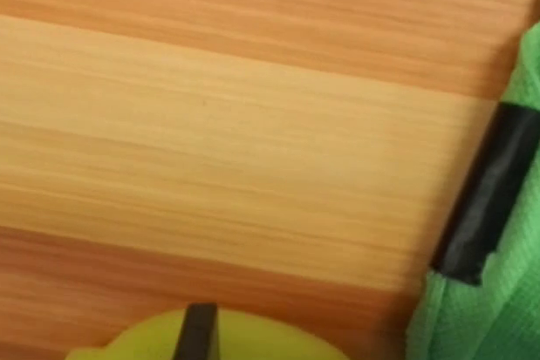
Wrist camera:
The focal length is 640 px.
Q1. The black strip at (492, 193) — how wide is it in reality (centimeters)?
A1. I'd put it at 1.5 cm.

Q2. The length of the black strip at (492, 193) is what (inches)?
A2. Roughly 2.1 in at its longest.

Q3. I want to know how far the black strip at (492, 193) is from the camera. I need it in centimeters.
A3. 18.0 cm.

